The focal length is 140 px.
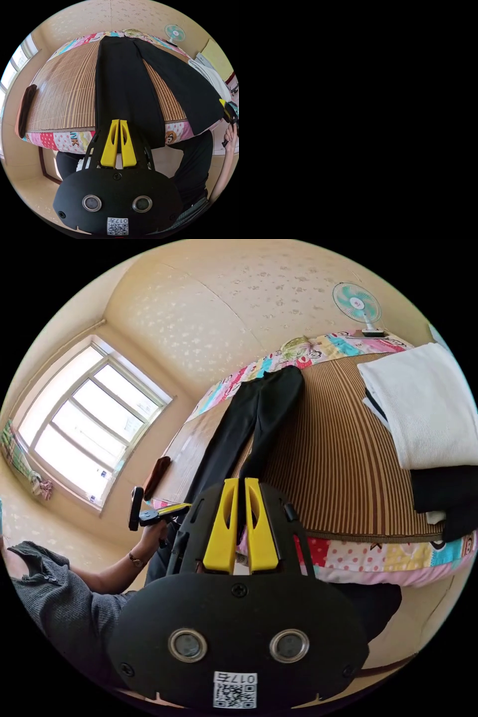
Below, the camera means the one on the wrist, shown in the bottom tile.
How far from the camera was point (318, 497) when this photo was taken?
26.5cm

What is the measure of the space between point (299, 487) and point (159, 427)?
6.512ft

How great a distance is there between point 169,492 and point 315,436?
74.7cm

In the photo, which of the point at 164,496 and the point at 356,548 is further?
the point at 164,496

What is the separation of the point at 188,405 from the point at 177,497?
1.854 m

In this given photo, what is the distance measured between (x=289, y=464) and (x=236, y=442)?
10.30 inches

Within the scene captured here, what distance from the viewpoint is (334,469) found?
0.877 ft

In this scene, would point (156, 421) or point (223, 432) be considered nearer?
point (223, 432)

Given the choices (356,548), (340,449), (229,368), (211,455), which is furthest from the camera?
(229,368)

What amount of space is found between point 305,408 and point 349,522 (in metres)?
0.385

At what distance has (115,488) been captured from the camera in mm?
1304

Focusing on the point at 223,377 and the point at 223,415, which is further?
the point at 223,377

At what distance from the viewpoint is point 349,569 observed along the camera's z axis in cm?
16.9

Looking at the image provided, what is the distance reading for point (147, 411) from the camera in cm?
165.1

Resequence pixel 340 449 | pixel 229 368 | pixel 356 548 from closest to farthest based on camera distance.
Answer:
pixel 356 548
pixel 340 449
pixel 229 368

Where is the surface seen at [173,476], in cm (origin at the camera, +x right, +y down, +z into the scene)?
(-40.6, -3.6, 80.1)

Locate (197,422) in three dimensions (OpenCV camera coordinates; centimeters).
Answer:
(-37.3, -51.8, 111.0)

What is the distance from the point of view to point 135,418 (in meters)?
1.548

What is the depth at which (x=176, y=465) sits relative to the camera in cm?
88.0

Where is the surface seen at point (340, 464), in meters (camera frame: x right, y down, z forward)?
(0.224, -0.041, 0.265)

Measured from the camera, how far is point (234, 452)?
515 mm

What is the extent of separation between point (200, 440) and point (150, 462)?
121.8cm

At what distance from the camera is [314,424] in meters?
0.357
